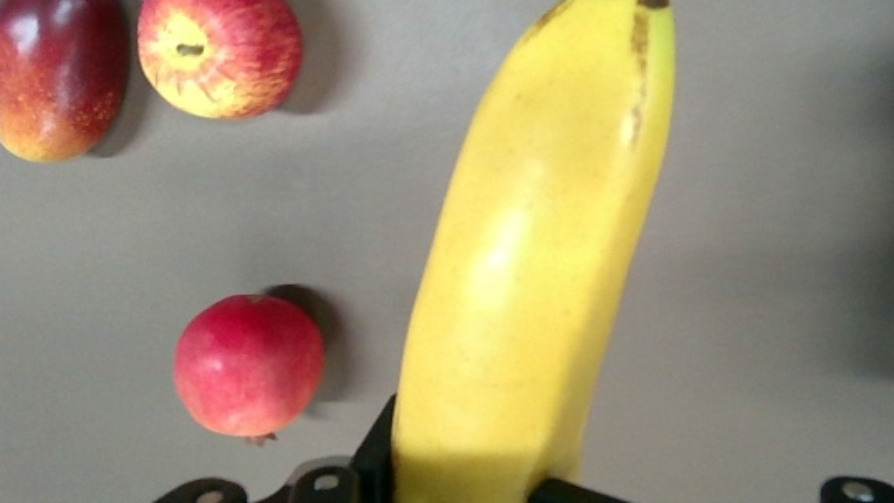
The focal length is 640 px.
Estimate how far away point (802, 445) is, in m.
0.333
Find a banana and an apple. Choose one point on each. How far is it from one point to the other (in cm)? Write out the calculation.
Banana: at (565, 144), depth: about 11.1 cm
Apple: at (219, 37), depth: about 29.2 cm
Gap in the image plane: about 16.1 cm
Depth gap = 29.2 - 11.1 = 18.1 cm
Straight-line distance = sqrt(gap in the image plane^2 + depth gap^2) = sqrt(16.1^2 + 18.1^2) = 24.2 cm
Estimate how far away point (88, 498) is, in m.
0.482
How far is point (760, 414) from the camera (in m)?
0.335
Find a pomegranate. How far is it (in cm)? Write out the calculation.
Pixel: (247, 368)
Edge pixels: (179, 342), (316, 388)
Size in the image = sqrt((316 - 179)^2 + (388 - 342)^2) = 145 px
Actual size: about 7.6 cm
Distance = focal length * actual size / size in the image = 640 * 7.6 / 145 = 33.5 cm
